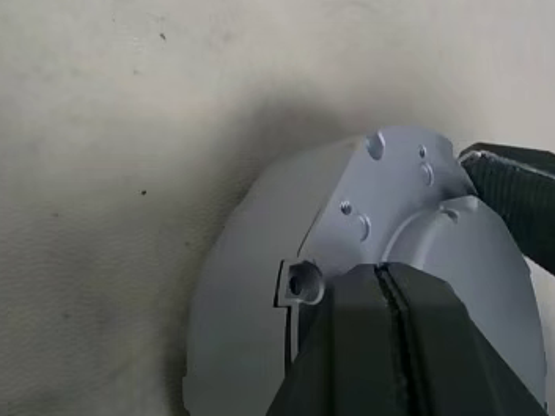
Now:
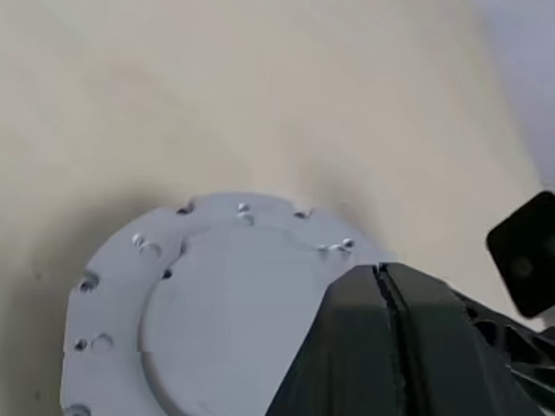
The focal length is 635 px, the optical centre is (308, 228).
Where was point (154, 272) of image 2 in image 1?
moved
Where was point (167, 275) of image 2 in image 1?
moved
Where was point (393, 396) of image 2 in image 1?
on the gripper
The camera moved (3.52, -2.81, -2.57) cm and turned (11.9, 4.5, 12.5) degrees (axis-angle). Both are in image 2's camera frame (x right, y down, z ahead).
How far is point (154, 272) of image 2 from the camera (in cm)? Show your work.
Match in image 1: it moved, so can't triangulate
Estimated depth ≈ 16.9 cm
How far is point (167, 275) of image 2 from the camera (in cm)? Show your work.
Match in image 1: it moved, so can't triangulate
Estimated depth ≈ 16.6 cm
